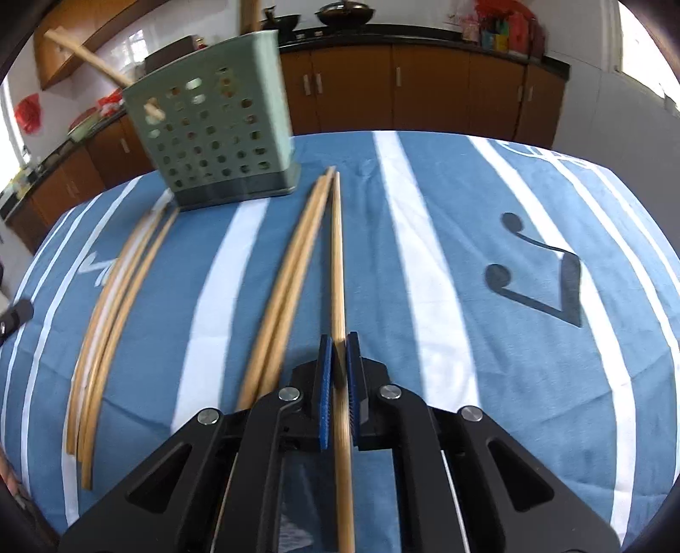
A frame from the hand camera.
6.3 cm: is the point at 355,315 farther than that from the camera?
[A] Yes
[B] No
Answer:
A
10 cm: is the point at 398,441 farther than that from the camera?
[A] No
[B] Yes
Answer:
A
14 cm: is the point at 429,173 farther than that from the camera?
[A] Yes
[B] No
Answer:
A
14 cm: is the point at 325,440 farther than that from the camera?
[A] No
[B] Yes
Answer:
A
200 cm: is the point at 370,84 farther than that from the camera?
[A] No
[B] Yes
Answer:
A
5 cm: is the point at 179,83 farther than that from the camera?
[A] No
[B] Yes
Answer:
B
